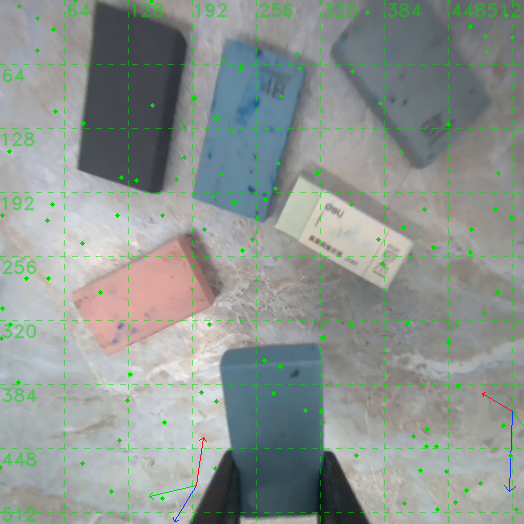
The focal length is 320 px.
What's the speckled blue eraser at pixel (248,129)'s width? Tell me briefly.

Roughly 25 mm.

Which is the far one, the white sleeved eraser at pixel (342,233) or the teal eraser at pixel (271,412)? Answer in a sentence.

I'd go with the white sleeved eraser.

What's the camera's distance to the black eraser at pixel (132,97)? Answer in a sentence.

I'd estimate 96 mm.

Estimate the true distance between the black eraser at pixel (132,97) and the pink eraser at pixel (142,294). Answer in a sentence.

It comes to 58 mm.

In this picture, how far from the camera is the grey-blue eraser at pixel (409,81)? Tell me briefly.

94 mm, roughly.

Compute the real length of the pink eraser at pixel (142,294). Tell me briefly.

close to 46 mm

